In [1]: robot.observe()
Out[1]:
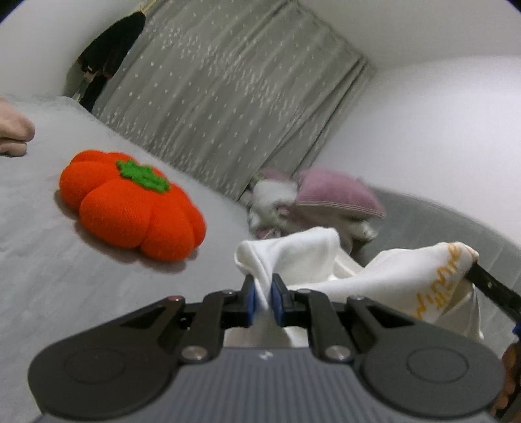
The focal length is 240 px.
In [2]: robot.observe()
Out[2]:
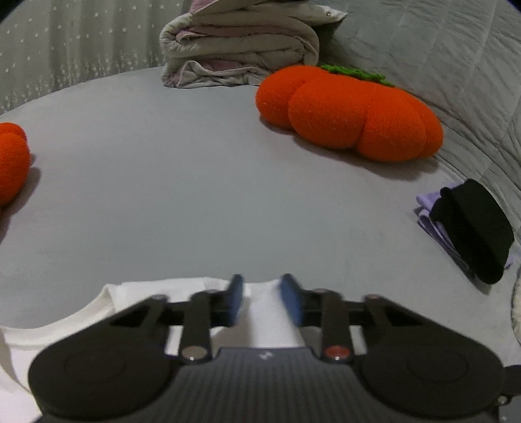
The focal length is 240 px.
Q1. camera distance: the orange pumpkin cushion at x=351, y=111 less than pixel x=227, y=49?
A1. yes

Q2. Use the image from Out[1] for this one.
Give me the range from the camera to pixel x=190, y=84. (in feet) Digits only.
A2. 6.6

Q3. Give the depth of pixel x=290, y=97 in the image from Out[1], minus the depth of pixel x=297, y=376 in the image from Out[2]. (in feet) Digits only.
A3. 7.4

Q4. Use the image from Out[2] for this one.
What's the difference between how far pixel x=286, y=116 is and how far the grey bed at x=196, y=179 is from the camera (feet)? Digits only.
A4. 0.3

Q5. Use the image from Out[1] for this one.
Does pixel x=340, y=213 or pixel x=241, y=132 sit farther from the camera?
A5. pixel x=241, y=132

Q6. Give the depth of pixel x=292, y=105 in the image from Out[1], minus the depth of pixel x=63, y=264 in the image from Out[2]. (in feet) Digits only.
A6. 7.2

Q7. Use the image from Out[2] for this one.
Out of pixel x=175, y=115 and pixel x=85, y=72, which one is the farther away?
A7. pixel x=85, y=72

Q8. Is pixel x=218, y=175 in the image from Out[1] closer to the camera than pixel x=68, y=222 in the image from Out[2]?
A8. no

